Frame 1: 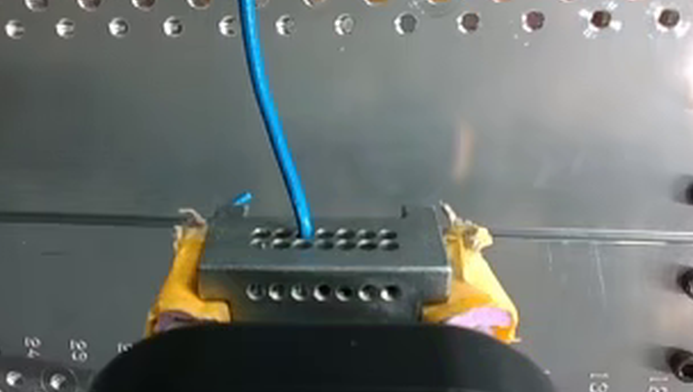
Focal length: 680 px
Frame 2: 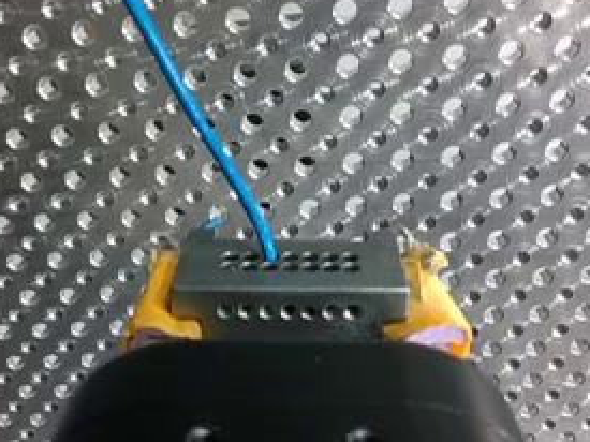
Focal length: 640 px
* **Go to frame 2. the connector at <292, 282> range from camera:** 0.120 m.
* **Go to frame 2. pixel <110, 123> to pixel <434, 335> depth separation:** 0.149 m.
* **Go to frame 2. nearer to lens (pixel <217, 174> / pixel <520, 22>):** Pixel <520, 22>.
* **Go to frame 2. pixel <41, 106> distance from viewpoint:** 0.265 m.
